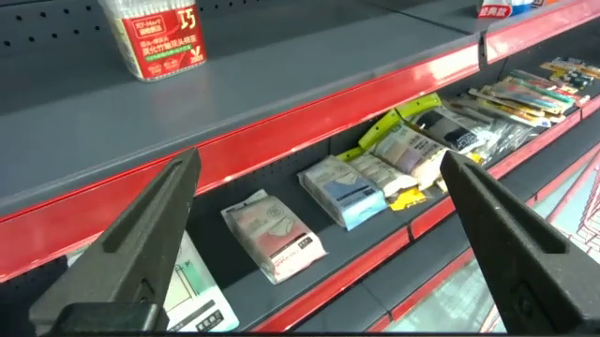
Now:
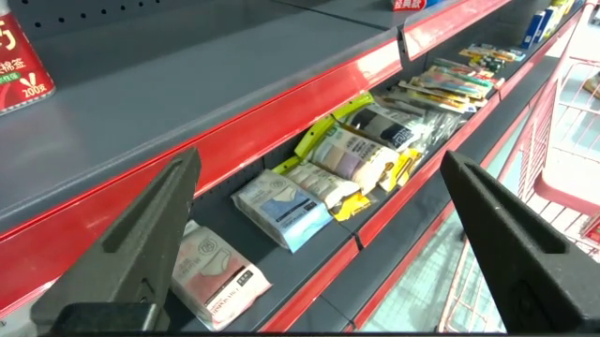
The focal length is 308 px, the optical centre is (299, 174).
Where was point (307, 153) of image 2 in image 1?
[370, 145]
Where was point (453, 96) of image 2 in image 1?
[526, 109]
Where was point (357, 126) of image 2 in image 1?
[422, 126]
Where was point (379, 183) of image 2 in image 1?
[436, 182]
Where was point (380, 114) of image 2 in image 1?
[446, 117]
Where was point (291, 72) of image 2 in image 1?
[384, 62]
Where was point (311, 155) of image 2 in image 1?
[374, 148]
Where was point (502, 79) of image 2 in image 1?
[587, 96]
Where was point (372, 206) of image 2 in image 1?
[427, 202]
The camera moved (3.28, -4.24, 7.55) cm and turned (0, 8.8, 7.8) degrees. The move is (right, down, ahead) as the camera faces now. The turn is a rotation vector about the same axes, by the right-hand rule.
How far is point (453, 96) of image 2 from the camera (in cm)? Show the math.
Same point in image 1: (526, 109)
Lens distortion: small
Corrected for the turn = (526, 109) rotated by (0, -8.8, -7.8) degrees = (451, 90)
Shift in y = 90 - 96 = -6 px, too small to triangulate
Depth ~ 101.7 cm
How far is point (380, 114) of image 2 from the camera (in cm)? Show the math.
Same point in image 1: (446, 117)
Lens distortion: small
Corrected for the turn = (446, 117) rotated by (0, -8.8, -7.8) degrees = (383, 105)
Shift in y = 105 - 114 = -9 px, too small to triangulate
Depth ~ 80.8 cm
